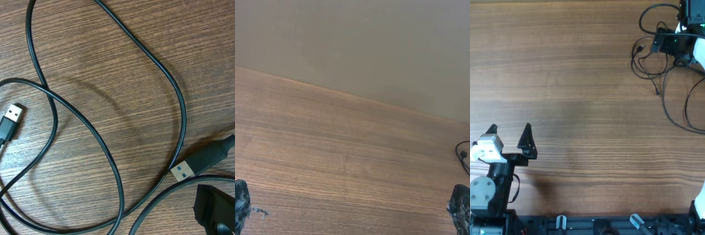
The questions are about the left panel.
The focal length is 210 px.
how far ahead of the gripper tips is the small USB plug @ 9,122 along its axis
A: 88 mm
B: 148 mm
A
In gripper-forward terms, how far away is the larger blue-tongued plug @ 201,162 from the tips?
A: 87 mm
B: 52 mm
C: 240 mm
D: 144 mm
B
Is the small USB plug @ 9,122 right of the gripper or left of it?
A: left
B: right
A
Where does the larger blue-tongued plug @ 201,162 sit laterally compared with the fingertips?
A: right by 74 mm
B: left by 74 mm
A
